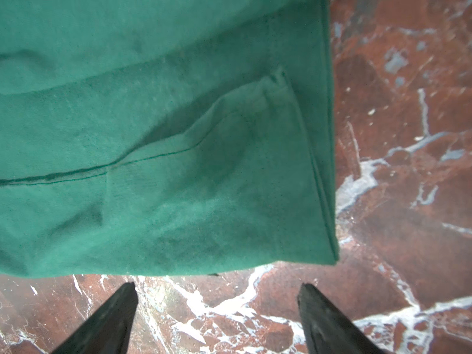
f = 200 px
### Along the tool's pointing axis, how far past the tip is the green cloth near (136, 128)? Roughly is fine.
6 cm

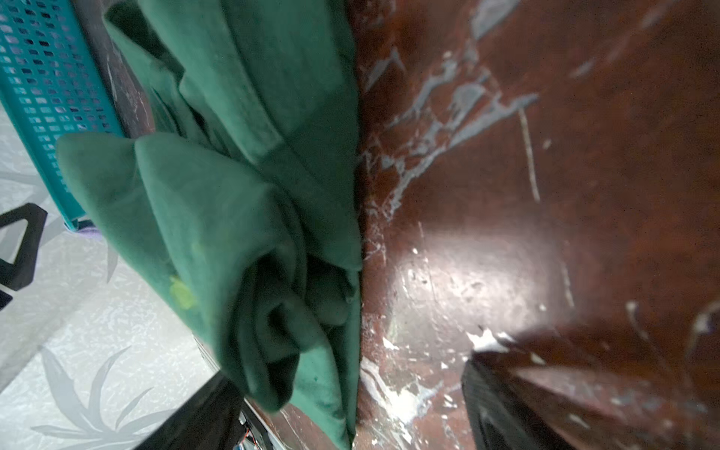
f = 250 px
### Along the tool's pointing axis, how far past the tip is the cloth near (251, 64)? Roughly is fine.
3 cm

